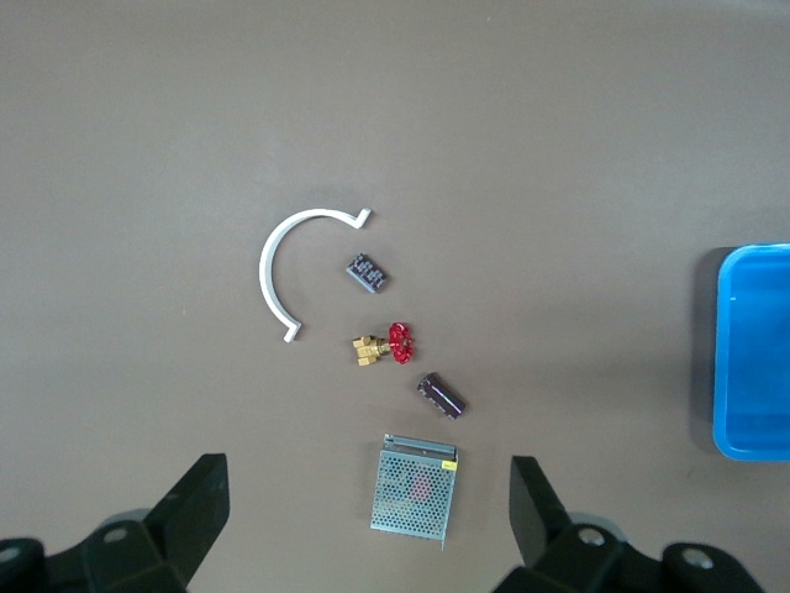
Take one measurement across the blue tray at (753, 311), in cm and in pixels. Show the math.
Physical span ≈ 26.0 cm
Edge pixels: (751, 246), (751, 460)
Span in the image = 460 - 246 = 214 px
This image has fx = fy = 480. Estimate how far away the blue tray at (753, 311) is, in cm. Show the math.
Depth = focal length * physical span / span in the image = 480 * 26.0 / 214 = 58.3 cm
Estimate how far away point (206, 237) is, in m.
0.638
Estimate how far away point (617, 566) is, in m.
0.097
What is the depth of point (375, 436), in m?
0.649
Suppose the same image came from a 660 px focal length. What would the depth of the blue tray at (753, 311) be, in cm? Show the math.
Depth = focal length * physical span / span in the image = 660 * 26.0 / 214 = 80.2 cm
